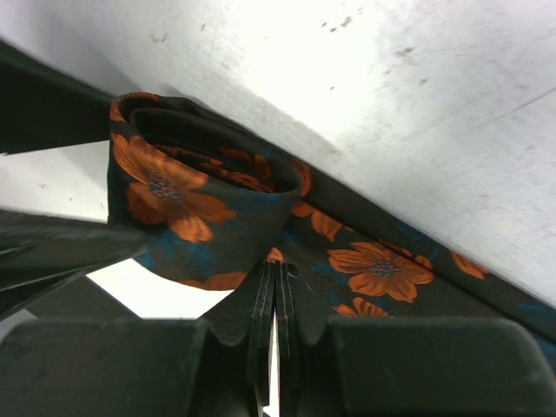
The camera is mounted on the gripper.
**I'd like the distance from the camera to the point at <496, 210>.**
Approx. 13.5 centimetres

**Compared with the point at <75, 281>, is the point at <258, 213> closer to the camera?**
Yes

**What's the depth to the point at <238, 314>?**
Approx. 8.1 centimetres

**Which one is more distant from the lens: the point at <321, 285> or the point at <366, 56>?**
The point at <321, 285>

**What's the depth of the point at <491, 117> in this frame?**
Approx. 11.9 centimetres

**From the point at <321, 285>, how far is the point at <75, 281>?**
Approx. 23.6 centimetres

